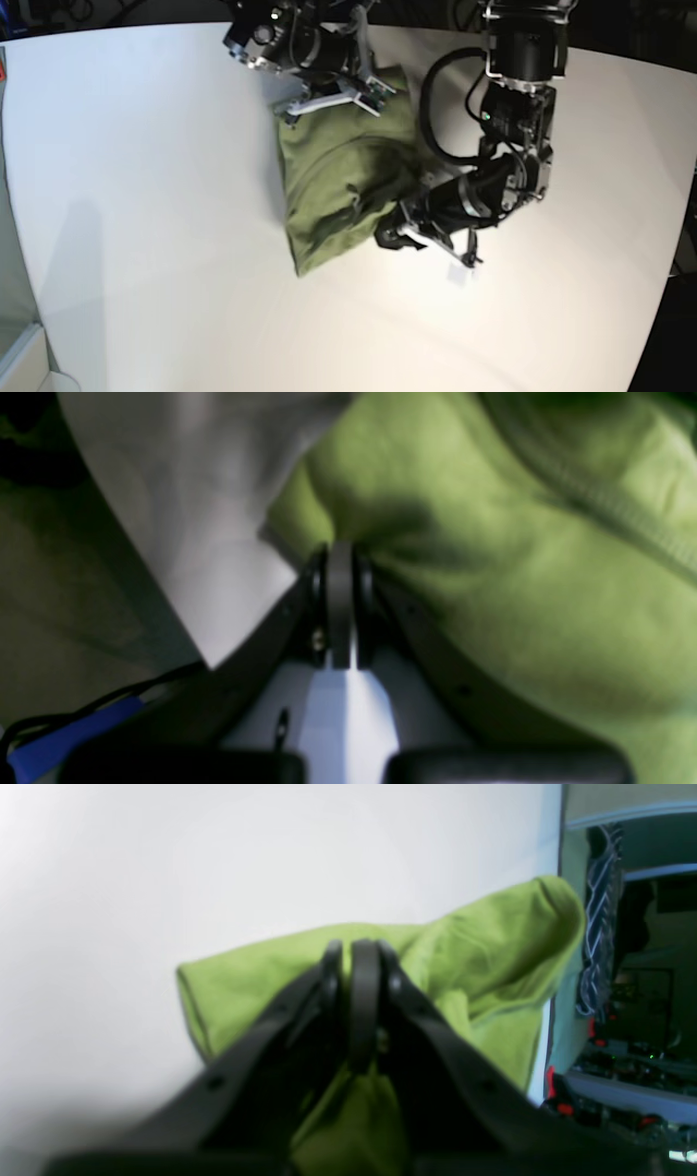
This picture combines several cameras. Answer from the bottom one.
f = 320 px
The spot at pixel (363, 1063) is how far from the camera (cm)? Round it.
I'd say 10 cm.
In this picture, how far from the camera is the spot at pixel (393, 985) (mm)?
Around 93 mm.
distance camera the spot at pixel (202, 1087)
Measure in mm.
Close to 62 mm.
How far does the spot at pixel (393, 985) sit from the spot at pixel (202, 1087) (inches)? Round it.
Just about 2 in.
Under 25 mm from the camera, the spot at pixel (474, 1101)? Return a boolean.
false
